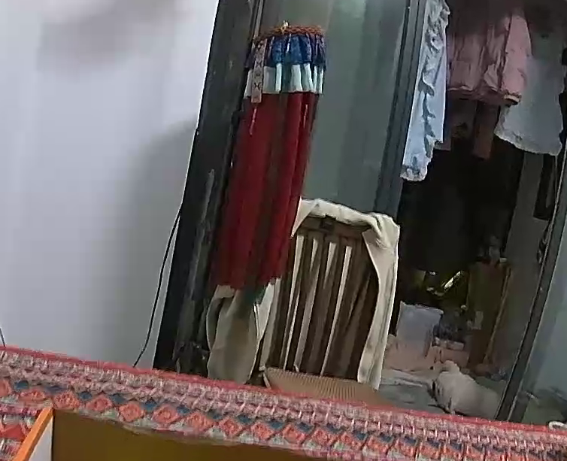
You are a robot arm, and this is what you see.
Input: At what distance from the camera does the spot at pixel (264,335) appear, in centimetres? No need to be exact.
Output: 162 centimetres
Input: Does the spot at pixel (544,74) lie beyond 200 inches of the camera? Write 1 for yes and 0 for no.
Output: 0
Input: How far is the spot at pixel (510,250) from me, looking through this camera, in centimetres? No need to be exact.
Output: 394 centimetres
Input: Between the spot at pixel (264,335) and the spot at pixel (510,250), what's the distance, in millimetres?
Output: 2908 millimetres
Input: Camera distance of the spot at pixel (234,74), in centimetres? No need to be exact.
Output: 180 centimetres
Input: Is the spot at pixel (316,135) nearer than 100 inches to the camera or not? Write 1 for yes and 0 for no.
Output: 1
